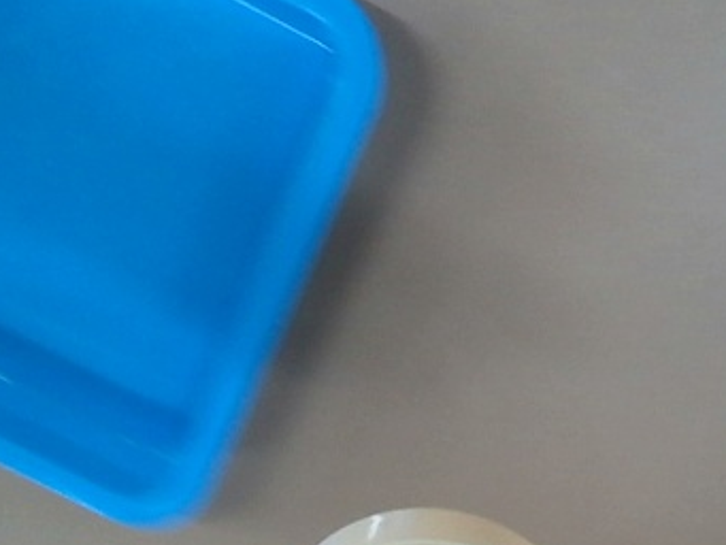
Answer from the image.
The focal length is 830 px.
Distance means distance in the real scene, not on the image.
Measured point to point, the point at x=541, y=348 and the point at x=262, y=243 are 0.134 meters apart.
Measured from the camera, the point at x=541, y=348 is 0.365 meters away.
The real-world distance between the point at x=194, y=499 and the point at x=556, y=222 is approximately 0.209 meters.
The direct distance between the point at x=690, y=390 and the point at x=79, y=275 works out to 0.289 meters.
